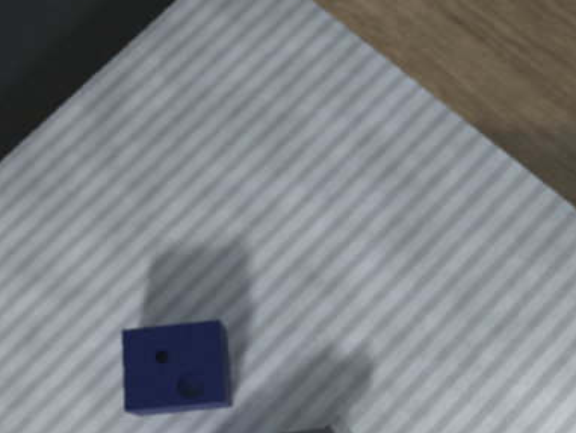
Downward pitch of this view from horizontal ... 70°
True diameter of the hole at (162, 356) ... 1.4 centimetres
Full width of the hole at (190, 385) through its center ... 2.6 centimetres
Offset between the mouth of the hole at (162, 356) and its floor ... 1.2 centimetres
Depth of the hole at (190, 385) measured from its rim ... 0.7 centimetres
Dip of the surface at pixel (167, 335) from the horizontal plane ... 0°
